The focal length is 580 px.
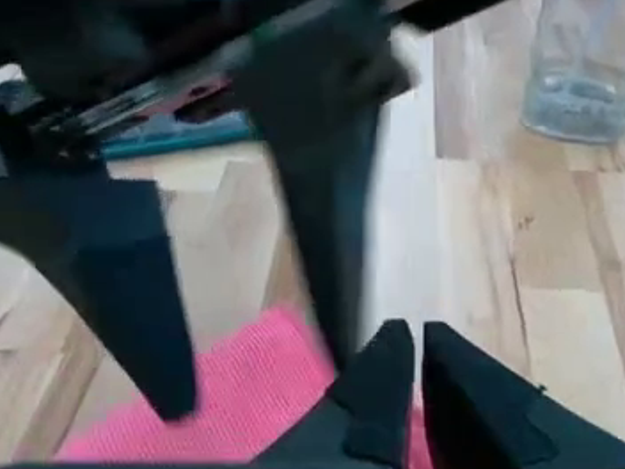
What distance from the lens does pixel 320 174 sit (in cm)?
13.2

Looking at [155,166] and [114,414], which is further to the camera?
[155,166]

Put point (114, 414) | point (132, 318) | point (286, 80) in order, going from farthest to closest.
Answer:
point (114, 414)
point (132, 318)
point (286, 80)

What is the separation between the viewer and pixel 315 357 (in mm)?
276

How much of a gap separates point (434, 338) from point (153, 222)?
116 millimetres

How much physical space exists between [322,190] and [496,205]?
24.4 centimetres

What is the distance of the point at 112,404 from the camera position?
268 millimetres

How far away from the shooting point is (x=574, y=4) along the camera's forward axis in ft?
1.103

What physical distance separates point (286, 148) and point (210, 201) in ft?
0.791

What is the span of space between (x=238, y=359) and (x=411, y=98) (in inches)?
10.09

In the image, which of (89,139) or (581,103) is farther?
(581,103)

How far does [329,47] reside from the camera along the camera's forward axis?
116mm

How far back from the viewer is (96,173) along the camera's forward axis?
0.569 ft

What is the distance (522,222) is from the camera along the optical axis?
33.8 cm

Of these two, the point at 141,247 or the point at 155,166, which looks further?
the point at 155,166

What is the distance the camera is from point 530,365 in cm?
26.8

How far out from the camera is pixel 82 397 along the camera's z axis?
0.891 ft

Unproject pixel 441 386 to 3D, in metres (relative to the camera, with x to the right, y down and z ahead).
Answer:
(0.019, 0.022, 0.081)

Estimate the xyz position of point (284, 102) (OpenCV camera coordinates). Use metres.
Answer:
(-0.006, -0.028, 0.124)

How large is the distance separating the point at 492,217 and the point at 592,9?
0.137 metres

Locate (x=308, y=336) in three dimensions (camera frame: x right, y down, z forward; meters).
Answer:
(-0.002, 0.051, 0.285)

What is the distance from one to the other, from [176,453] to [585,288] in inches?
8.72

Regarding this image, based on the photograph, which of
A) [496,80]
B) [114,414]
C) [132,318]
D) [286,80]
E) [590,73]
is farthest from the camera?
[496,80]
